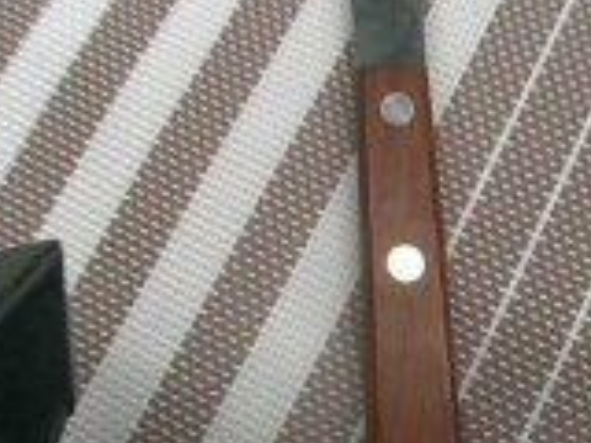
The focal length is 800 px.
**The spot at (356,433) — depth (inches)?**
5.4 inches

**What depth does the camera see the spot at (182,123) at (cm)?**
15.3 centimetres

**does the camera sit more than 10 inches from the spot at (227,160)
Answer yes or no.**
no

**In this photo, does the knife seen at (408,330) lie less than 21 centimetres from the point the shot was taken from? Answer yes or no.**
yes

